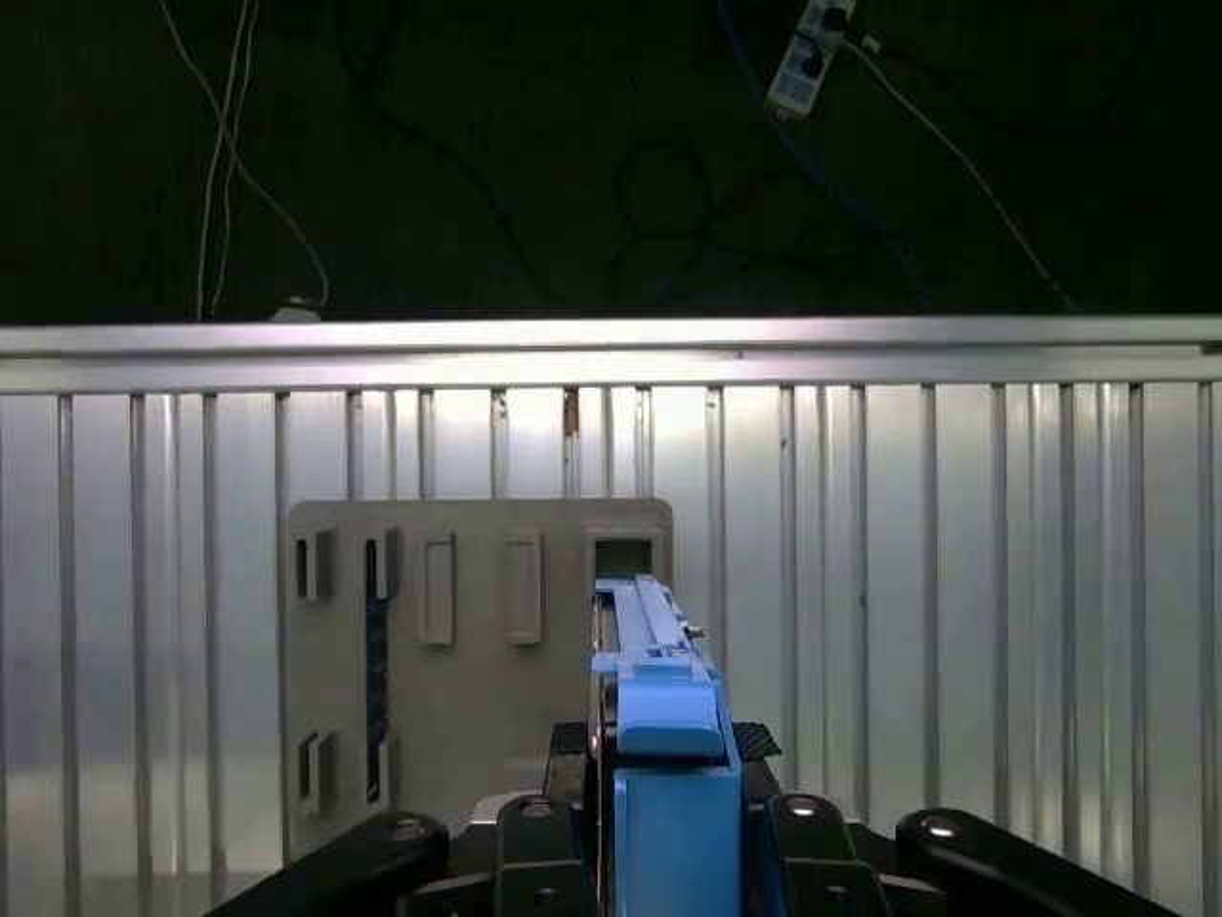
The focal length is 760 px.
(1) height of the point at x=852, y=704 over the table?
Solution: 0 mm
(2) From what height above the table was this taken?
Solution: 420 mm
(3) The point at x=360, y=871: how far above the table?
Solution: 322 mm
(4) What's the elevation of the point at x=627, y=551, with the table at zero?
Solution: 26 mm
